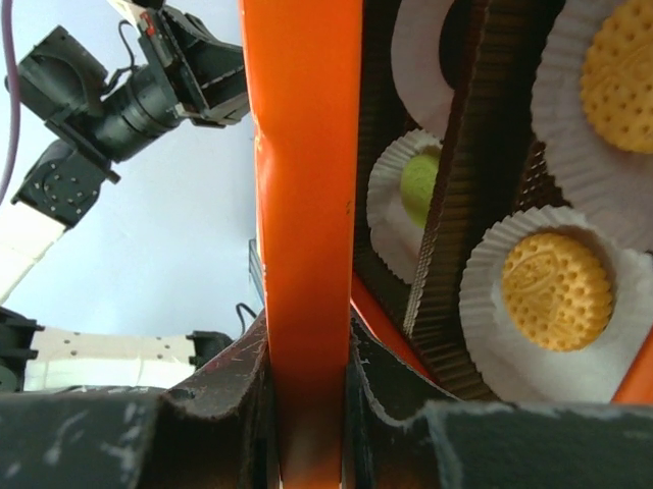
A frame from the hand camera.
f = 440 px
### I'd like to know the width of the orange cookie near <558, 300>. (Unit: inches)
1.8 in

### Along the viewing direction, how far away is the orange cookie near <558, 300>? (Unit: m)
0.179 m

